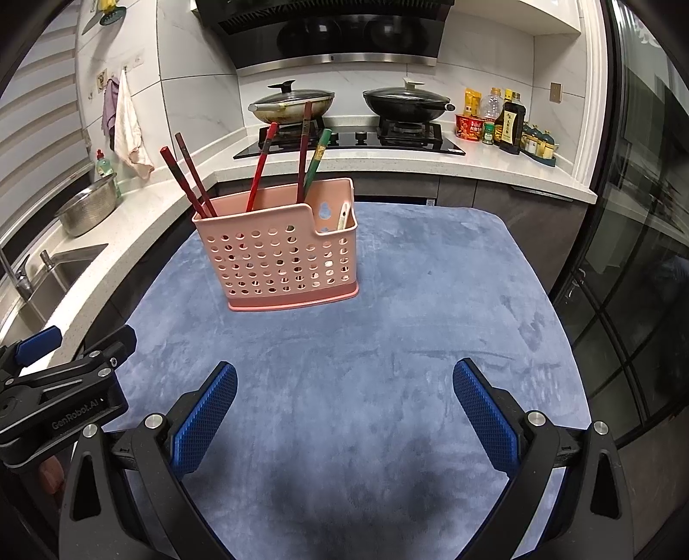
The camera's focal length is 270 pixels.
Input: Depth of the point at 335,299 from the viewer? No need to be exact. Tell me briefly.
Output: Somewhere near 36 centimeters.
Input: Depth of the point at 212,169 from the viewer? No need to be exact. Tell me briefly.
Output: Somewhere near 71 centimeters.
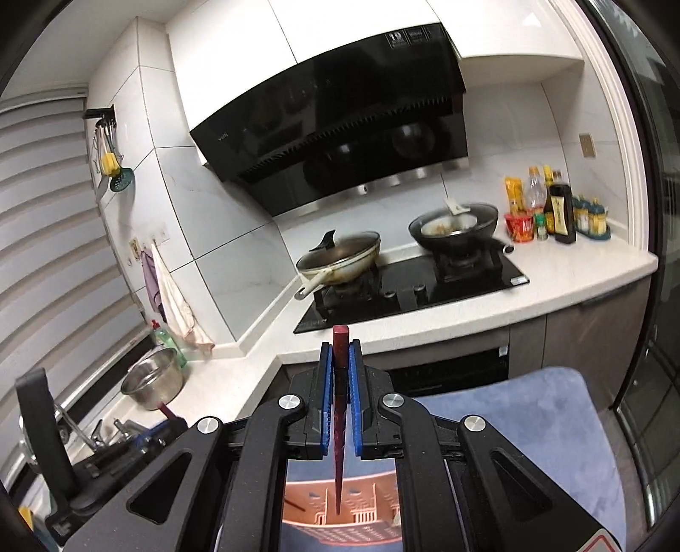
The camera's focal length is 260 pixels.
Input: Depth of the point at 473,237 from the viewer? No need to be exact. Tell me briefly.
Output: Somewhere near 70 centimeters.
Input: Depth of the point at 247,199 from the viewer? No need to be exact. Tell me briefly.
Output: Somewhere near 104 centimeters.
